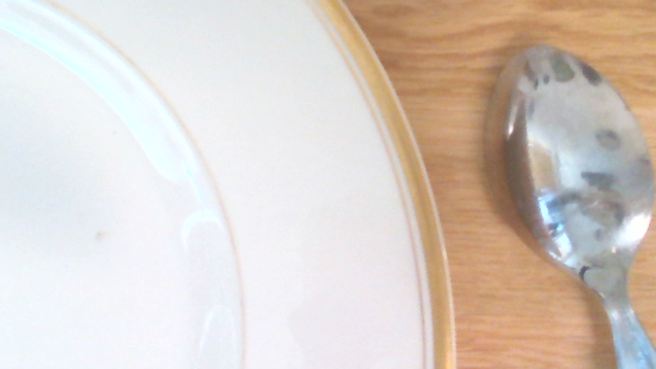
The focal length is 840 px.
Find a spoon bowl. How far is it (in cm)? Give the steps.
Position in the image: (573, 162)
Endpoints: (541, 245), (652, 211)
Size in pixels = √((652 - 541)² + (245 - 211)²) = 116 px
Real size ≈ 2.4 cm
Distance from the camera = focal length · real size / size in pixels = 840 · 2.4 / 116 = 17.4 cm
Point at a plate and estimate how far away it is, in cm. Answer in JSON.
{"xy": [289, 156], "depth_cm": 17.8}
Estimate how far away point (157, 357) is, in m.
0.189
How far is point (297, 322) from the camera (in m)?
0.177
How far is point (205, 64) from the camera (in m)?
0.182
